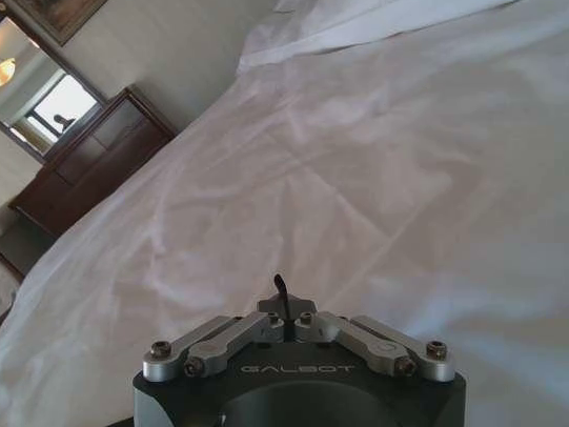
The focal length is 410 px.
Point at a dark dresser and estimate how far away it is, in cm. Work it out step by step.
Position in the image: (126, 133)
Edges: (31, 219), (153, 109)
Apparent size = sqrt((153 - 31)^2 + (219 - 109)^2) = 164 px
Actual size ≈ 115.5 cm
Depth = focal length * actual size / apparent size = 410 * 115.5 / 164 = 288.8 cm
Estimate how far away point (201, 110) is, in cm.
332.2
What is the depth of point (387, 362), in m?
0.117
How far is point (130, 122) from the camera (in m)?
2.804
